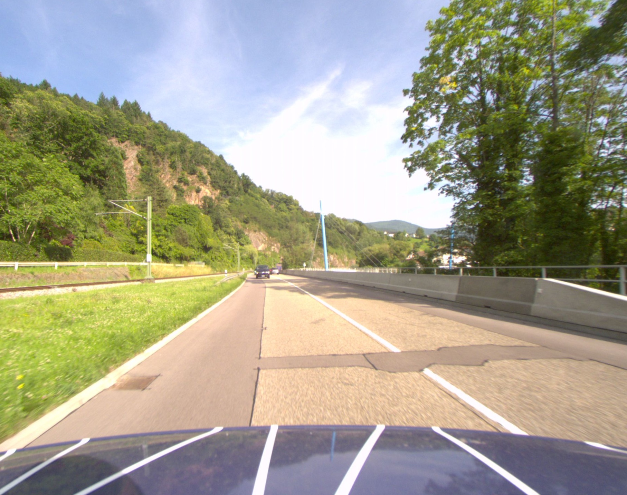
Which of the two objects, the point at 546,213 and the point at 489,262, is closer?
the point at 546,213

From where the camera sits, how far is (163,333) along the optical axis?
22.8 feet

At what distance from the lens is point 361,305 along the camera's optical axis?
42.0 feet

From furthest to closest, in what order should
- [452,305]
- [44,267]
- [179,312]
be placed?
[44,267] → [452,305] → [179,312]

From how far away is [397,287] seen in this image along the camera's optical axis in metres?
16.0

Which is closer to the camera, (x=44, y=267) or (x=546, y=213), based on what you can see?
(x=546, y=213)

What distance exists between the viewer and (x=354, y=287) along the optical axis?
73.7 ft

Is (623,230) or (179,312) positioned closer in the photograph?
(179,312)

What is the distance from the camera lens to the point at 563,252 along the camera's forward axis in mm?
12830

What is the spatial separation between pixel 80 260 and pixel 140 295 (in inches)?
934

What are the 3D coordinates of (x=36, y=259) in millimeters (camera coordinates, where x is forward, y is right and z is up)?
(25556, -25274, -1019)

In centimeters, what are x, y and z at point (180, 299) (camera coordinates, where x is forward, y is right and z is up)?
(1377, -624, -240)

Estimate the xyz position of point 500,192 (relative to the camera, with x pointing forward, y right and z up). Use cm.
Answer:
(1943, 1026, 297)

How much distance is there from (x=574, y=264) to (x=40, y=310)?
18566 millimetres

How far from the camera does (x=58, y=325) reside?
696cm

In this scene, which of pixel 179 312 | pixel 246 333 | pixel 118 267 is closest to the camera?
pixel 246 333

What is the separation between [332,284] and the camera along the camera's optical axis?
2558 centimetres

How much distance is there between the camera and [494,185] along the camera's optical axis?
19580mm

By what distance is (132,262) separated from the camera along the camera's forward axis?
1488 inches

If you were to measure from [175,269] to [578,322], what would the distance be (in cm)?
5091

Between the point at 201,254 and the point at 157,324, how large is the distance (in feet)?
239

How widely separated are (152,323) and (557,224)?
567 inches

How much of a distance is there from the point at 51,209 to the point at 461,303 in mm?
30351
